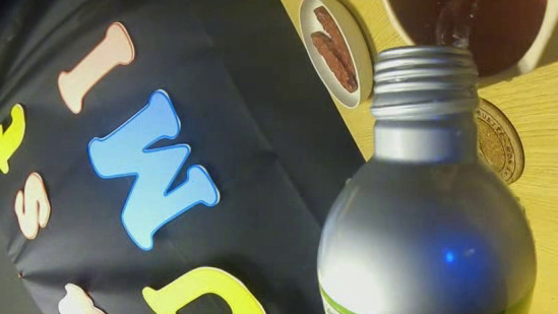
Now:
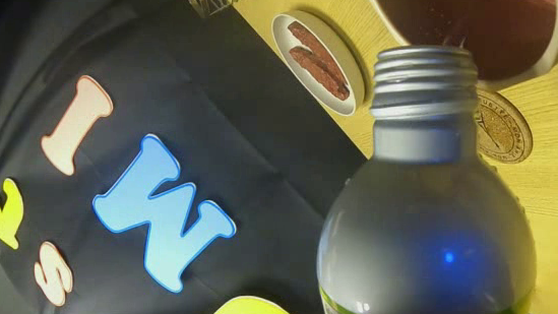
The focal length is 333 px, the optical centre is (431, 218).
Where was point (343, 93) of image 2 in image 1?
[351, 86]
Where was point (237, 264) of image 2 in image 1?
[212, 234]
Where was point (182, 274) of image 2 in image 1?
[155, 233]
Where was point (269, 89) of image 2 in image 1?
[286, 69]
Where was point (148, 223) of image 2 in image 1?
[136, 175]
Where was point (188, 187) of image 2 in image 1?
[183, 148]
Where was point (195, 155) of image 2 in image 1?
[198, 119]
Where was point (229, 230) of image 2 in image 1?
[212, 198]
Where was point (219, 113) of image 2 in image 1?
[231, 83]
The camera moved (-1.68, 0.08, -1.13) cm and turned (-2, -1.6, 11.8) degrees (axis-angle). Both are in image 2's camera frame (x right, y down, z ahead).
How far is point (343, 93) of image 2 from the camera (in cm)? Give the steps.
Match in image 1: (351, 86)
Lens distortion: too large to triangulate
Estimated depth ≈ 42.2 cm
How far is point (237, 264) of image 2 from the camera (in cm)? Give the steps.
Match in image 1: (212, 234)
Lens distortion: too large to triangulate
Estimated depth ≈ 64.6 cm
